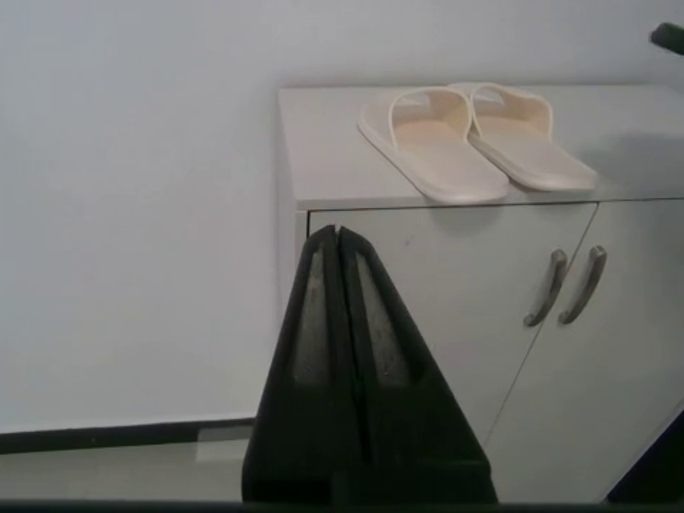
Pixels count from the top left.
Point <629, 74> lies at roughly 27 inches from the camera.
By my estimate, point <174, 86> is 22 inches from the camera.
The photo places point <272, 178> at a depth of 25 inches.
The front-to-back separation from point <301, 201> back to point <644, 244> is 4 inches.
The real-world distance between point <629, 74> and point <272, 178> is approximately 20 inches.
The segment joining point <244, 218> and point <644, 244> has a length of 19 inches.
